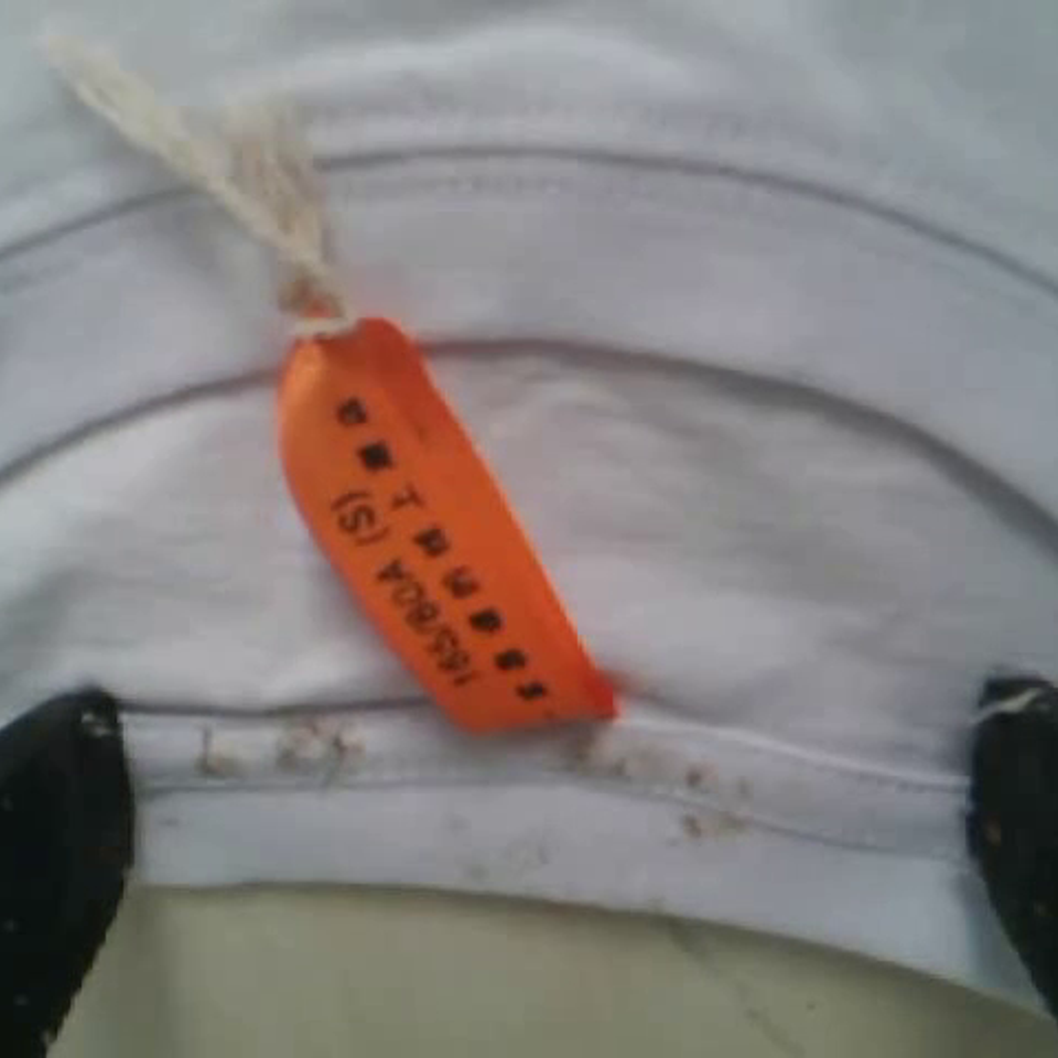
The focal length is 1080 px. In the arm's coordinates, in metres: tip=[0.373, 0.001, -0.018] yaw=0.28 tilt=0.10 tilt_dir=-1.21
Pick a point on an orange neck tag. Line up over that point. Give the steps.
Orange neck tag: at (402, 505)
Going straight down, the gripper lands at: (552, 762)
Offset right in the picture ≈ -0.014 m
Offset up in the picture ≈ 0.037 m
Picture right, in the arm's axes = (cos(yaw), sin(yaw)) = (cos(0.28), sin(0.28)) = (0.961, 0.276)
Picture up, in the arm's axes = (-sin(yaw), cos(yaw)) = (-0.276, 0.961)
Move = offset right · picture right + offset up · picture up = -0.014 · (0.961, 0.276) + 0.037 · (-0.276, 0.961) = (-0.024, 0.032) m
Target = tip + move = (0.373, 0.001) + (-0.024, 0.032) = (0.349, 0.033) m
Distance to move = √((-0.024)² + 0.032²) = 0.040 m
Lined up to begin with (within 0.02 m)? 0.040 ≥ 0.02, so no
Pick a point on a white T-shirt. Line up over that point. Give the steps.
White T-shirt: at (829, 314)
Going straight down, the gripper lands at: (552, 762)
Offset right in the picture ≈ 0.025 m
Offset up in the picture ≈ 0.051 m
Picture right, in the arm's axes = (cos(yaw), sin(yaw)) = (cos(0.28), sin(0.28)) = (0.961, 0.276)
Picture up, in the arm's axes = (-sin(yaw), cos(yaw)) = (-0.276, 0.961)
Move = offset right · picture right + offset up · picture up = 0.025 · (0.961, 0.276) + 0.051 · (-0.276, 0.961) = (0.010, 0.056) m
Target = tip + move = (0.373, 0.001) + (0.010, 0.056) = (0.383, 0.057) m
Distance to move = √(0.010² + 0.056²) = 0.057 m
Lined up to begin with (within 0.02 m)? 0.057 ≥ 0.02, so no
